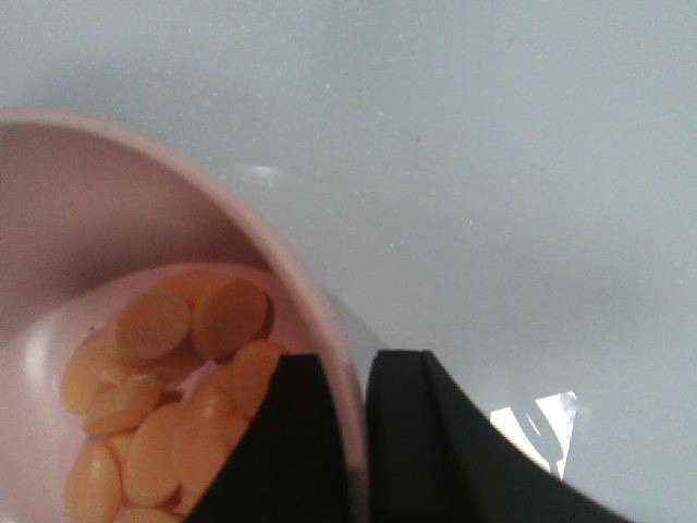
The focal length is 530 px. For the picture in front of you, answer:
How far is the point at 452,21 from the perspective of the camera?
167 mm

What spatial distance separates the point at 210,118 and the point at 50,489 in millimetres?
119

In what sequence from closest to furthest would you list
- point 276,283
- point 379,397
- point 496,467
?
point 496,467
point 379,397
point 276,283

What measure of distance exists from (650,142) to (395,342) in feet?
0.32

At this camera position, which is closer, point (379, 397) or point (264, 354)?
point (379, 397)

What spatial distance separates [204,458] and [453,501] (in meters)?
0.08

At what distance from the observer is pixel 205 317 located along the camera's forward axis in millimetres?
148

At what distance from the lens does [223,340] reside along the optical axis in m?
0.15

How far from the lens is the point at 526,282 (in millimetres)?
166

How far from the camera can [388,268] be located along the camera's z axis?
171mm

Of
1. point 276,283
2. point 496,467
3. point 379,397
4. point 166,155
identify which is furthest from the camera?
point 276,283

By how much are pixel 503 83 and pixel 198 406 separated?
0.425ft

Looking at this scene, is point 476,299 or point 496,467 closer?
point 496,467

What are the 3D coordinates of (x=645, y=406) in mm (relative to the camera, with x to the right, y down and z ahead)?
(91, 48, 164)

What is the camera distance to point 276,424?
8.9cm

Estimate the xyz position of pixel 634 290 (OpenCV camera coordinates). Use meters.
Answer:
(0.087, 0.012, 0.163)

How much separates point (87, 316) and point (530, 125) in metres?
0.14

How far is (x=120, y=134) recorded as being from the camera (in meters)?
0.13

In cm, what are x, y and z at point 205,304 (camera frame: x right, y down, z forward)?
(-3.9, 1.5, 14.9)

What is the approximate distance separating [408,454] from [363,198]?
98 millimetres

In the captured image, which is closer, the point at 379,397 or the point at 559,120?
the point at 379,397

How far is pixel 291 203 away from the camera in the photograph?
6.85 inches

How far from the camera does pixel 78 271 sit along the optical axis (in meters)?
0.15
